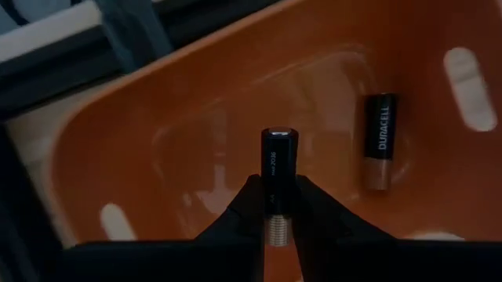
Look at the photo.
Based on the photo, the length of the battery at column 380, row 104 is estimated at 48 millimeters.
